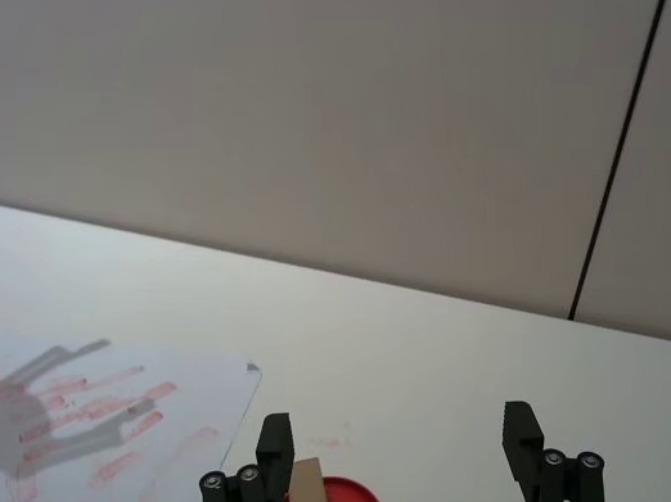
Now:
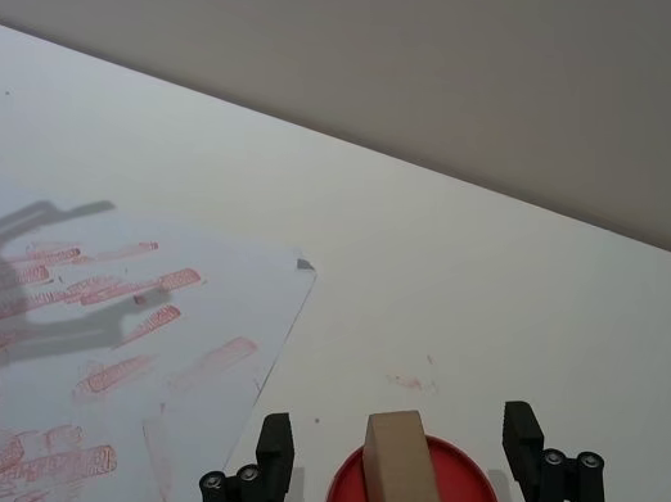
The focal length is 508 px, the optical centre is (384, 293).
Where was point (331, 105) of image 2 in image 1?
[269, 239]
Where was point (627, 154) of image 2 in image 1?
[484, 249]
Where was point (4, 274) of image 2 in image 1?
[33, 405]
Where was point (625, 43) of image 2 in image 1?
[457, 178]
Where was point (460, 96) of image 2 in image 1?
[360, 223]
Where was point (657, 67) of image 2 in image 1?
[483, 191]
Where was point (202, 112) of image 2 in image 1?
[172, 257]
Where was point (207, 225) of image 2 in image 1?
[179, 346]
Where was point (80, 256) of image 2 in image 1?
[87, 384]
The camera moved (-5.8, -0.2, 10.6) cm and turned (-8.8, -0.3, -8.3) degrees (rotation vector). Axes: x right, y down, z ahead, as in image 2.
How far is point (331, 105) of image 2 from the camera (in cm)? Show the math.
In image 1: (269, 239)
Lens distortion: small
With the camera's turn undone = (269, 239) rotated by (8.8, 0.3, 8.3) degrees = (283, 142)
Disparity in x = 283 − 331 = -48 px
Pixels from centre = 283 − 384 = -101 px
Depth = (focal length × move right − pixels from centre × move ahead) / disparity = (508 × (-5.8) − (-101) × 10.6) / (-48) = (-2946.4 − (-1070.6)) / (-48) = -1875.8 / (-48) = 39.1 cm
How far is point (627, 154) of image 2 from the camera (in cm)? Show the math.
In image 1: (484, 249)
Lens distortion: small
With the camera's turn undone = (484, 249) rotated by (8.8, 0.3, 8.3) degrees = (500, 185)
Disparity in x = 500 − 627 = -127 px
Pixels from centre = 500 − 384 = 116 px
Depth = (focal length × move right − pixels from centre × move ahead) / disparity = (508 × (-5.8) − 116 × 10.6) / (-127) = (-2946.4 − 1229.6) / (-127) = -4176 / (-127) = 32.9 cm
